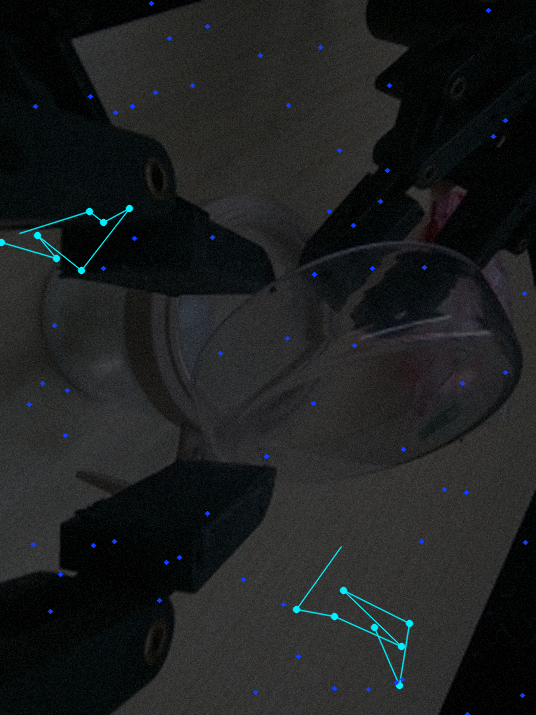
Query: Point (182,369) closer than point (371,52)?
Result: Yes
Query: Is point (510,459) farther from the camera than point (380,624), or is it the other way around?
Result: Point (510,459)
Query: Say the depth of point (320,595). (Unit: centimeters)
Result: ~33.5 cm
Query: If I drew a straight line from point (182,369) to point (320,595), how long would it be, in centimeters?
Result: ~25.6 cm
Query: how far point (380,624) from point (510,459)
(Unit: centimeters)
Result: ~26.5 cm
